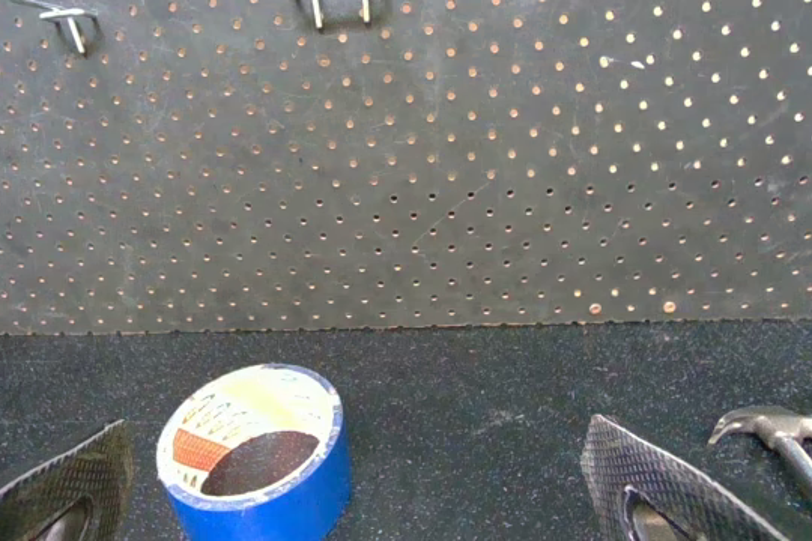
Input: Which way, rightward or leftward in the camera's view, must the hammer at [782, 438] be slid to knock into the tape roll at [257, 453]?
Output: leftward
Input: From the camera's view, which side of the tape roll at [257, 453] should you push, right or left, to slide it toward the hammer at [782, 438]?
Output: left
